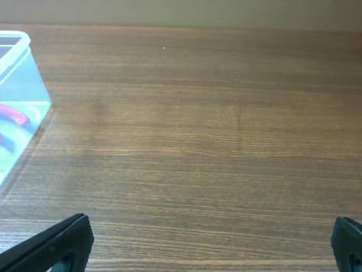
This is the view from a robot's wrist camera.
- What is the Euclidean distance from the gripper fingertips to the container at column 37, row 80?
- ~13 inches
